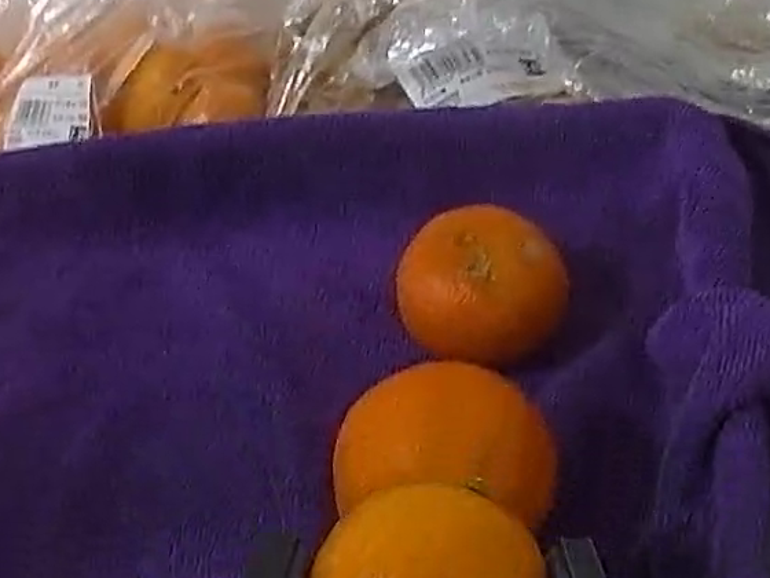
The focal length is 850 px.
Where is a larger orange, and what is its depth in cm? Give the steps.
Pixel: (483, 288)
Edges: (398, 270), (566, 297)
Apparent size = √((566 − 398)² + (297 − 270)²) = 170 px
Real size ≈ 4.0 cm
Depth = focal length × real size ÷ apparent size = 850 × 4.0 ÷ 170 = 20.0 cm
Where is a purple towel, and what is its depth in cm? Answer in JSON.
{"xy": [162, 319], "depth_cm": 23.9}
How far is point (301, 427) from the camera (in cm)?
20.0
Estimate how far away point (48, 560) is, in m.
0.18
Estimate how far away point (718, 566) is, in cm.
12.9
